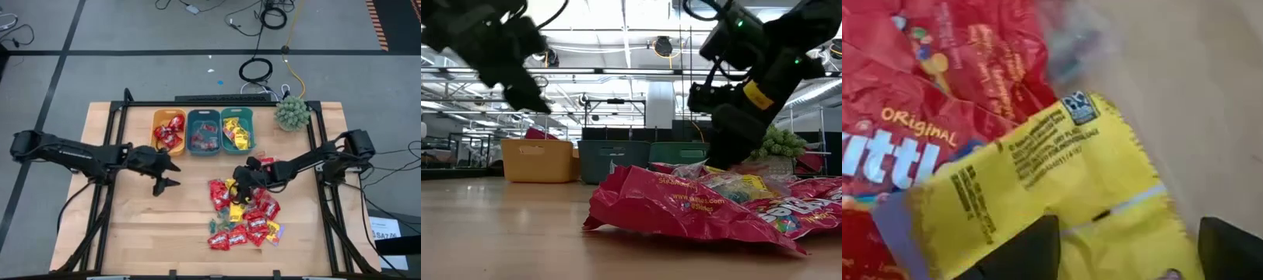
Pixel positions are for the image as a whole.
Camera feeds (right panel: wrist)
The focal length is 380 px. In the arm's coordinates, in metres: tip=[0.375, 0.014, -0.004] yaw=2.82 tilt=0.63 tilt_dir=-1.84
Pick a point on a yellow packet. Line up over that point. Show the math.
Yellow packet: pixel (1068, 230)
Spot straight below the gripper: (1128, 225)
Error right in the picture ≈ -0.015 m
Error up in the picture ≈ -0.002 m
Picture right, in the arm's axes = (cos(yaw), sin(yaw)) = (cos(2.82), sin(2.82)) = (-0.949, 0.316)
Picture up, in the arm's axes = (-sin(yaw), cos(yaw)) = (-0.316, -0.949)
Move = error right × picture right + error up × picture up = -0.015 × (-0.949, 0.316) + (-0.002) × (-0.316, -0.949) = (0.015, -0.003) m
Target = tip + move = (0.375, 0.014) + (0.015, -0.003) = (0.390, 0.011) m
Length of the move = √(0.015² + (-0.003)²) = 0.015 m
Lined up to begin with (within 0.02 m)? 0.015 < 0.02, so yes
